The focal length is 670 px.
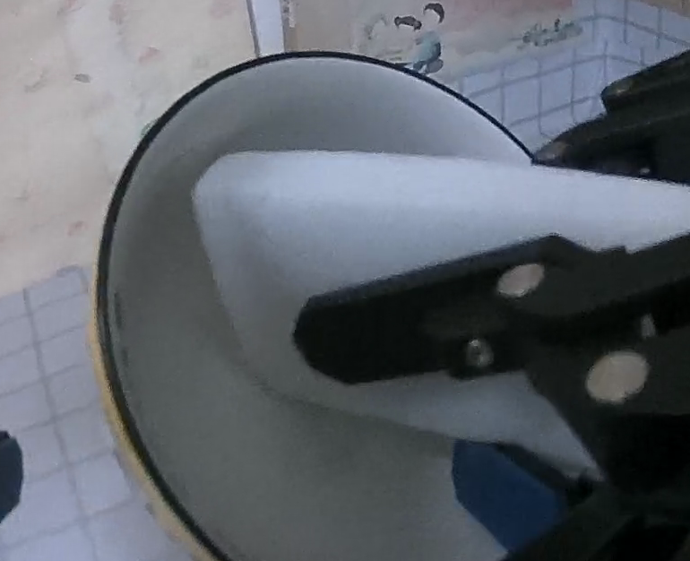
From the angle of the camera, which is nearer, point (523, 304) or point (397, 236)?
point (523, 304)

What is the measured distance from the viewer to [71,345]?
215 millimetres

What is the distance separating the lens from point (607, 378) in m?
0.068

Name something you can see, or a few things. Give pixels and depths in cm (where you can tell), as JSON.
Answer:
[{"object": "white bowl", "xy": [170, 291]}, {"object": "sponge", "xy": [358, 220], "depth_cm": 11.1}]

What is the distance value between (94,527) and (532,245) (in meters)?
0.129

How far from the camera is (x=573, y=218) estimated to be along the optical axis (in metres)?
0.099

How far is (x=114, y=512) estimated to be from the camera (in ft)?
0.524

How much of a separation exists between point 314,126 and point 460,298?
50 millimetres

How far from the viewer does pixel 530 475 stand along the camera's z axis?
9.8 centimetres

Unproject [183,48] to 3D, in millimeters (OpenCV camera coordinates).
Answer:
(-58, -85, 228)

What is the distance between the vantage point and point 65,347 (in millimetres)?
214

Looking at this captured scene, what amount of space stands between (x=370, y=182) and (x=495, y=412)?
4.4 cm

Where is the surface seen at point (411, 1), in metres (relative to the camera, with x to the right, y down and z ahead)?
(0.029, -0.108, 0.244)

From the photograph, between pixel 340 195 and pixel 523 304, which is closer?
pixel 523 304

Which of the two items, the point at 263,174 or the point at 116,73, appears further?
the point at 116,73

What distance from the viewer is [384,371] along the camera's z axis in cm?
11.4

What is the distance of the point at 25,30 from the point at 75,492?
0.498ft

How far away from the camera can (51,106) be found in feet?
0.703
